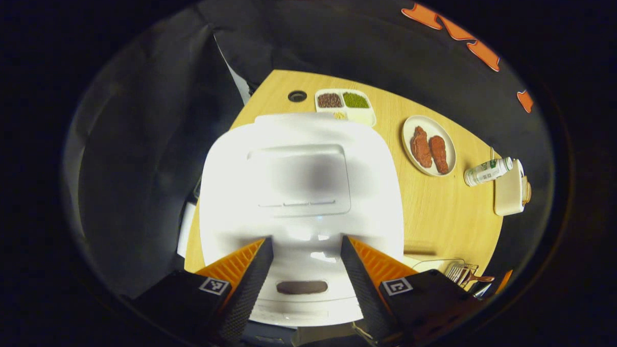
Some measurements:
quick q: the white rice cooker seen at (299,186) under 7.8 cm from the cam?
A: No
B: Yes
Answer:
A
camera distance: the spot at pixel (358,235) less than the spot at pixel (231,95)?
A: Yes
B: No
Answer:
A
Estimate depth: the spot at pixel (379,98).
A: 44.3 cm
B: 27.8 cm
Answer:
A
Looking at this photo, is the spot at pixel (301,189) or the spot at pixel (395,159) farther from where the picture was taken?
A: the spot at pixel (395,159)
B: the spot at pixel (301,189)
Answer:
A
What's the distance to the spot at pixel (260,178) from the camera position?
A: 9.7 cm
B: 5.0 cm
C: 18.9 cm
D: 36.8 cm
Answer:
C
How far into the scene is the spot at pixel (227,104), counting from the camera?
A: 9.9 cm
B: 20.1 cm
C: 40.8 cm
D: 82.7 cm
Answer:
D
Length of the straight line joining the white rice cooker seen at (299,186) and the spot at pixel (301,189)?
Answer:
0.5 cm
